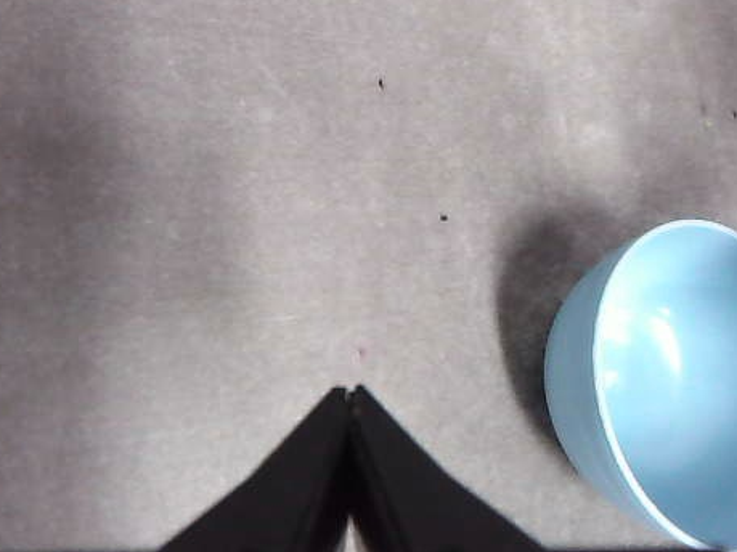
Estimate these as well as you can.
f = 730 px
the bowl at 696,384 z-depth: 32.2 centimetres
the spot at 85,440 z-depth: 21.9 centimetres
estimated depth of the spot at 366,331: 26.9 centimetres
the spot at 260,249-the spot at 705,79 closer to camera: the spot at 260,249
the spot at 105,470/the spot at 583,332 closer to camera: the spot at 105,470
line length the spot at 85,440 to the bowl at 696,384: 24.9 centimetres
